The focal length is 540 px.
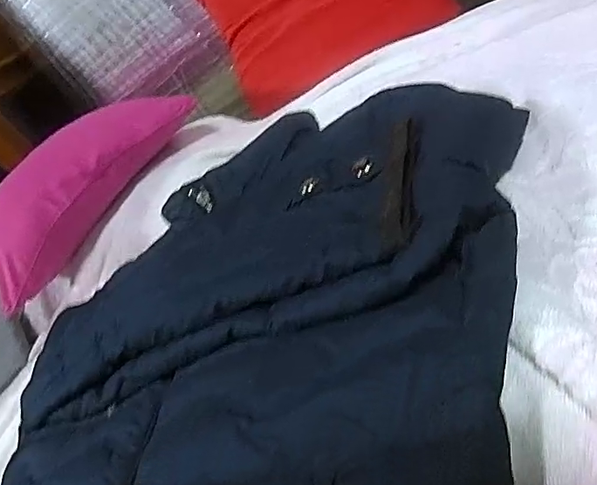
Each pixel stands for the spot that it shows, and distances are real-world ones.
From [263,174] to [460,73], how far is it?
9.01 inches

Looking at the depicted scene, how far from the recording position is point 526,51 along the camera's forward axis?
1.589 feet

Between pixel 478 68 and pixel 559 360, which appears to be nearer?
pixel 559 360

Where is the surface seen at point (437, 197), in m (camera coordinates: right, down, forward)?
(0.076, -0.027, 0.291)

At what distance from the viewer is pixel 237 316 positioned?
0.342m

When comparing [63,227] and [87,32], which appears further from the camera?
[87,32]

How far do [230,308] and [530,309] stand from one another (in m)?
0.187

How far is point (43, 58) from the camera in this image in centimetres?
117.8

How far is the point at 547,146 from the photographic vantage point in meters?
0.350

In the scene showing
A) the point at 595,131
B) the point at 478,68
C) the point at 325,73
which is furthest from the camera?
the point at 325,73

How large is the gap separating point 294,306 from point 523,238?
0.142m

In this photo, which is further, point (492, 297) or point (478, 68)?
point (478, 68)

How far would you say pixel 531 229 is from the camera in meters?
0.300

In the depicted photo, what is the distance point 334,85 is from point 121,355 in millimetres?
515

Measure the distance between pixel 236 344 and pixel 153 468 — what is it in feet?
0.319

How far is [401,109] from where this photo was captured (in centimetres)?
42.7

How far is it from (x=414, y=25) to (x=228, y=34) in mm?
392

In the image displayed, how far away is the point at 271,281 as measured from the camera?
328 mm

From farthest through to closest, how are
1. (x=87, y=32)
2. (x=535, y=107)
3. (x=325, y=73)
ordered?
(x=87, y=32) > (x=325, y=73) > (x=535, y=107)

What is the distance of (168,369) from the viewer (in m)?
0.379

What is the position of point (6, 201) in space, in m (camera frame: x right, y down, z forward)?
(-0.463, -0.085, 0.773)

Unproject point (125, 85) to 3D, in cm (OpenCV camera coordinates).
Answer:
(-41.1, -39.9, 122.7)

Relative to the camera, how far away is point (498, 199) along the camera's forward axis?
10.87 inches
